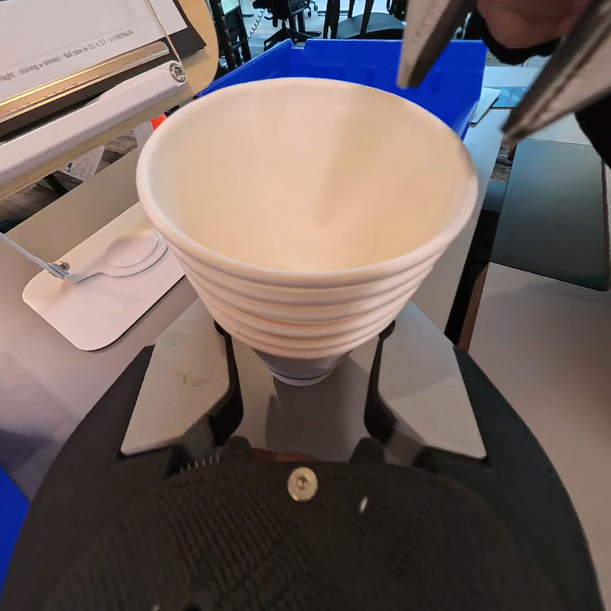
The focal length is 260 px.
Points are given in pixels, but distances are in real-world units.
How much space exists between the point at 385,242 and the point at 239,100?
0.072 m

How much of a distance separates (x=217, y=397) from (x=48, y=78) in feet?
0.778

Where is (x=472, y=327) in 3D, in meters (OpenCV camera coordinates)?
(0.144, 0.019, 0.221)

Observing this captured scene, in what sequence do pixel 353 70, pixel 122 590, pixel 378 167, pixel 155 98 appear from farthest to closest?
pixel 353 70, pixel 155 98, pixel 378 167, pixel 122 590

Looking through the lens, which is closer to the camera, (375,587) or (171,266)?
(375,587)

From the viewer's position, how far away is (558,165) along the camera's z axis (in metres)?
0.322

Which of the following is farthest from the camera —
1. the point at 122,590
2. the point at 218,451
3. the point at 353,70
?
the point at 353,70

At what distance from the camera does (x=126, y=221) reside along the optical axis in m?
0.348

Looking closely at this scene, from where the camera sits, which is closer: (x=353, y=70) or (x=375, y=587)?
(x=375, y=587)

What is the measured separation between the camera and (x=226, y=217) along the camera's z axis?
0.339 ft

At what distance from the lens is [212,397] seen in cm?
7.0

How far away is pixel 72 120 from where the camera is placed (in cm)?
16.1

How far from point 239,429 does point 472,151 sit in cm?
45.1

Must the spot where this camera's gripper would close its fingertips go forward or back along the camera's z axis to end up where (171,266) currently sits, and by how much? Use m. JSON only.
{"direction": "forward", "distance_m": 0.142}

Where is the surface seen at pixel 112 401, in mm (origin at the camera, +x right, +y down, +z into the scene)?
(-52, 26, 69)

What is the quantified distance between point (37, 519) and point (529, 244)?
1.198 ft

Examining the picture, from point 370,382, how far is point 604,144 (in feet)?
0.827

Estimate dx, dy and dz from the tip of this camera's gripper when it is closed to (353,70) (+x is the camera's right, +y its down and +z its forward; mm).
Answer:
(70, -329, 222)

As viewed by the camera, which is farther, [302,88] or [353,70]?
[353,70]

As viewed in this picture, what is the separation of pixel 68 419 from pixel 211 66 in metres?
0.333

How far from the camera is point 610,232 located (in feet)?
0.849

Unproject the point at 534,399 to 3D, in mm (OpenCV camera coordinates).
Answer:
(166, 68, 185)

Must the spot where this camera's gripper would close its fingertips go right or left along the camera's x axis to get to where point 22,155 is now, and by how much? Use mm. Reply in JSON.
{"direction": "left", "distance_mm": 164}

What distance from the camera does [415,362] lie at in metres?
0.082

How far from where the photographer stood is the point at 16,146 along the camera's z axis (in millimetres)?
147

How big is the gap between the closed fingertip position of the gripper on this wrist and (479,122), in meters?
0.455

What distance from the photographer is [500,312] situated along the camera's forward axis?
225mm
